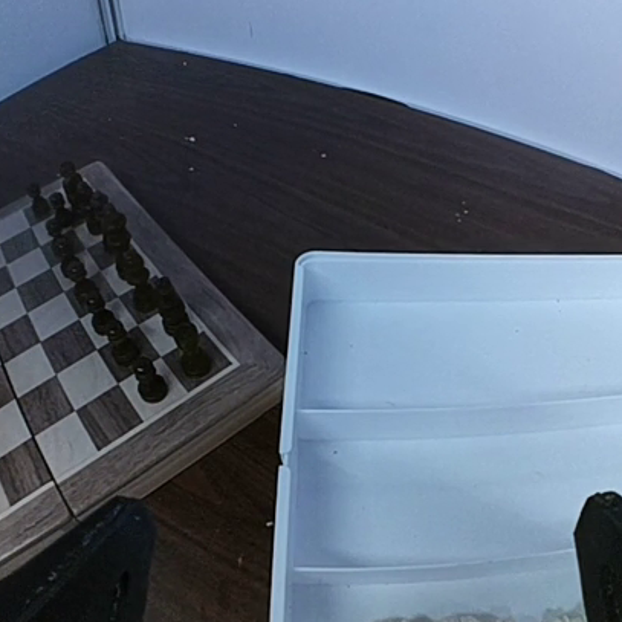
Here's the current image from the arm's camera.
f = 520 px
Give the horizontal offset in the image from the fingertips to the white tray @ (503, 338).
A: 91 millimetres right
B: 91 millimetres left
A
how much further does the gripper need to advance to be level with the white tray @ (503, 338)
A: 211 millimetres
B: 972 millimetres
C: 452 millimetres
A
